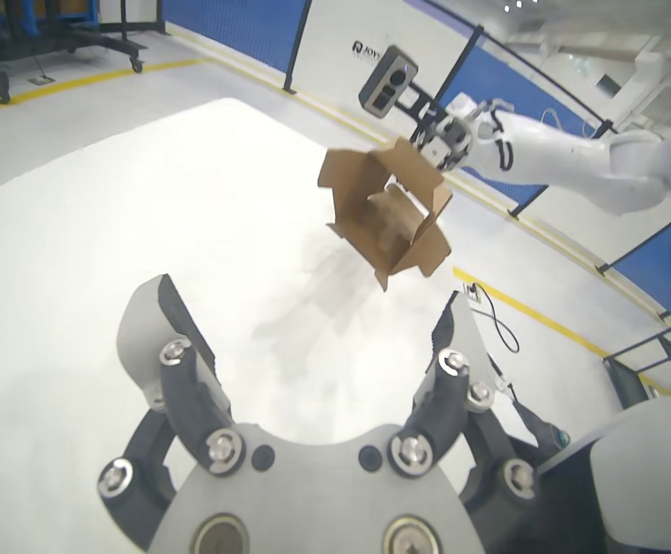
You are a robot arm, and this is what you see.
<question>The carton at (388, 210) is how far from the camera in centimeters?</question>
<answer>About 33cm</answer>
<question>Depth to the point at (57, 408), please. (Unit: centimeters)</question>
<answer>About 16cm</answer>
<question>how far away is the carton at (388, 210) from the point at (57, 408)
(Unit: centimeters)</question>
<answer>About 37cm</answer>
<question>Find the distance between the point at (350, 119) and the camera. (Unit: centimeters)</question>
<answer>About 263cm</answer>
